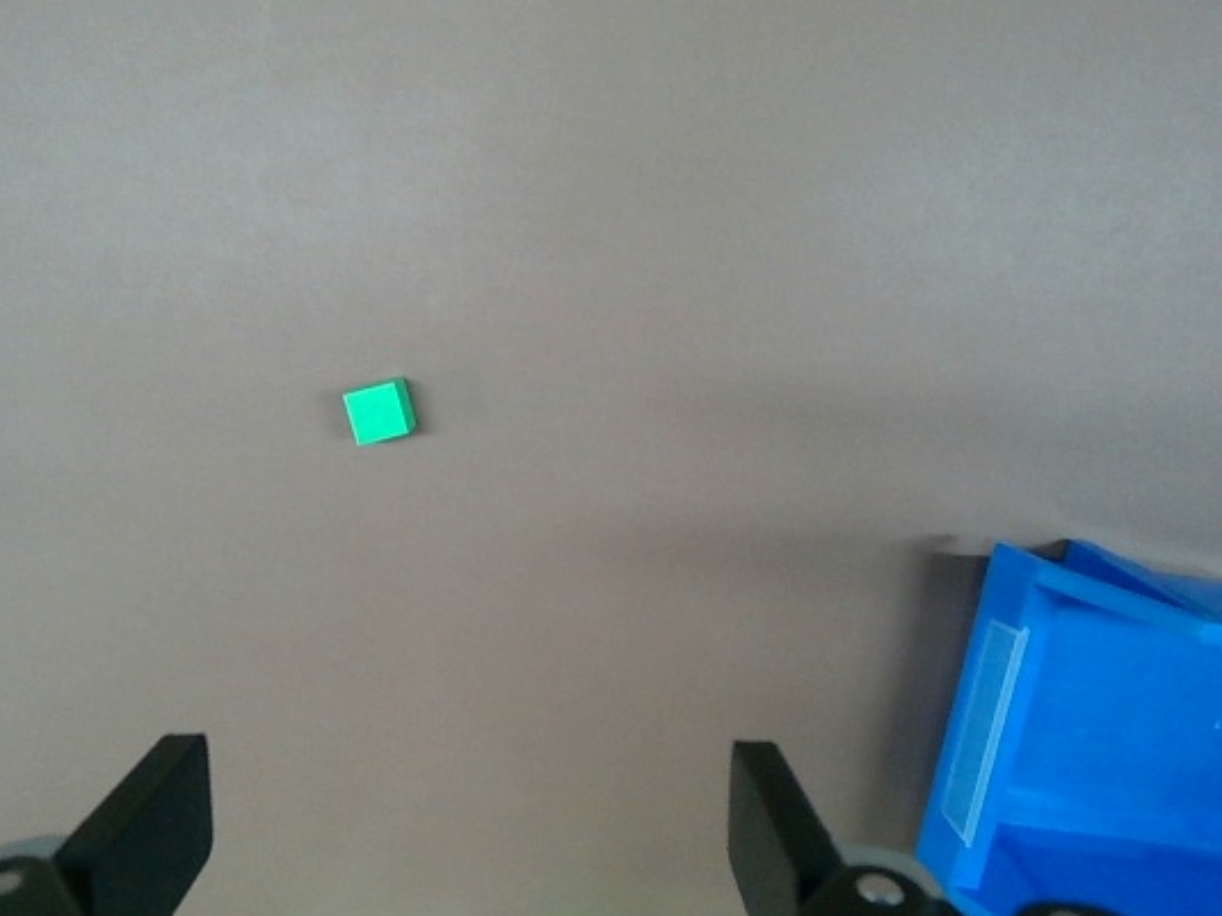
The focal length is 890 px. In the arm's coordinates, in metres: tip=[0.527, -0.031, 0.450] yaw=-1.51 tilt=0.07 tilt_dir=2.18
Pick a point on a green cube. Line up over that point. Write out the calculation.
Green cube: pixel (380, 412)
Where the gripper would land: (553, 470)
Gap right in the picture ~ -0.112 m
Gap up in the picture ~ 0.044 m
Picture right, in the arm's axes = (cos(yaw), sin(yaw)) = (cos(-1.51), sin(-1.51)) = (0.061, -0.998)
Picture up, in the arm's axes = (-sin(yaw), cos(yaw)) = (0.998, 0.061)
Move = gap right * picture right + gap up * picture up = -0.112 * (0.061, -0.998) + 0.044 * (0.998, 0.061) = (0.037, 0.114) m
New position = tip + move = (0.527, -0.031) + (0.037, 0.114) = (0.564, 0.083) m
Distance to move = sqrt(0.037**2 + 0.114**2) = 0.120 m
Already lined up (within 0.02 m)? 0.120 >= 0.02, so no
